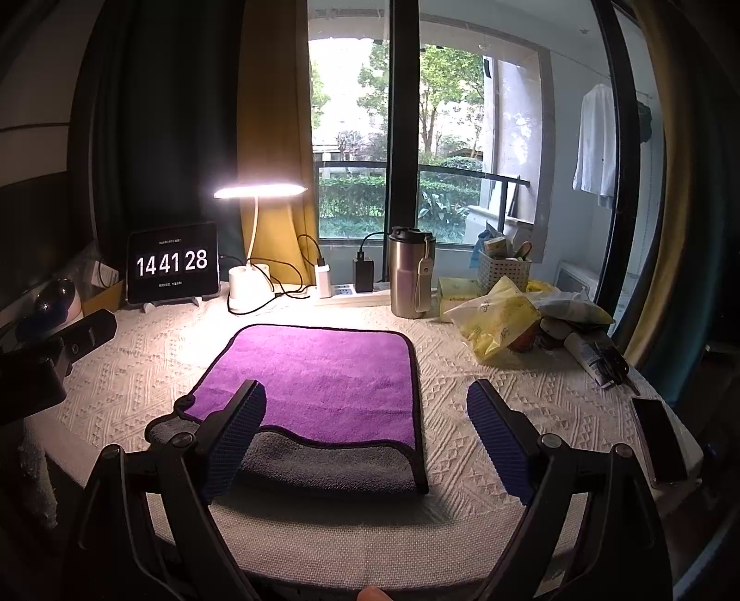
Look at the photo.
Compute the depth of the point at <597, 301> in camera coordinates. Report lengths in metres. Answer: 0.813 m.
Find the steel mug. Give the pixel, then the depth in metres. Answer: <412, 278>, 0.504 m
